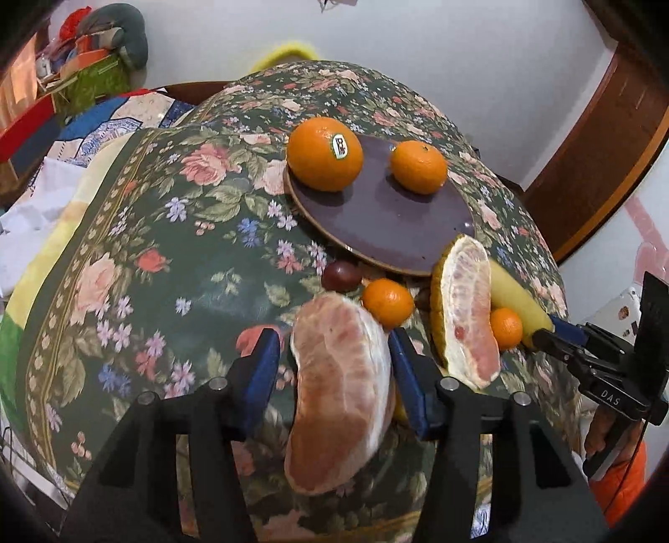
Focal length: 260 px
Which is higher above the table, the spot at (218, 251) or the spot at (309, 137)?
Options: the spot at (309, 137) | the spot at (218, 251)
the spot at (309, 137)

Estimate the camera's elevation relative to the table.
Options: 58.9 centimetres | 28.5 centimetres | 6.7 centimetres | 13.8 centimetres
13.8 centimetres

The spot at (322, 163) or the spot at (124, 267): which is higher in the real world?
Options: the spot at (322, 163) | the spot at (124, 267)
the spot at (322, 163)

